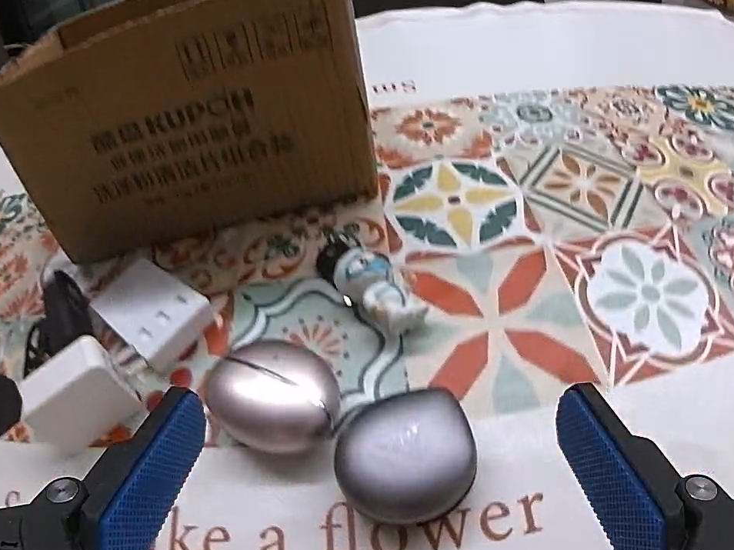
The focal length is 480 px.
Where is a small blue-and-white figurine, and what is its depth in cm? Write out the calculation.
Pixel: (361, 272)
Edges: (354, 303), (389, 261)
Apparent size = √((389 − 354)² + (303 − 261)²) = 55 px
Real size ≈ 2.7 cm
Distance = focal length × real size / apparent size = 480 × 2.7 / 55 = 23.6 cm
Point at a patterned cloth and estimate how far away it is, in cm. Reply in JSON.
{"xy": [608, 234], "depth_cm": 26.1}
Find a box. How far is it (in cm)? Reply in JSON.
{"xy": [202, 102], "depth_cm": 23.7}
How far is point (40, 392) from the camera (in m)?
0.175
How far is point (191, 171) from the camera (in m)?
0.267
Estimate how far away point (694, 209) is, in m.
0.266
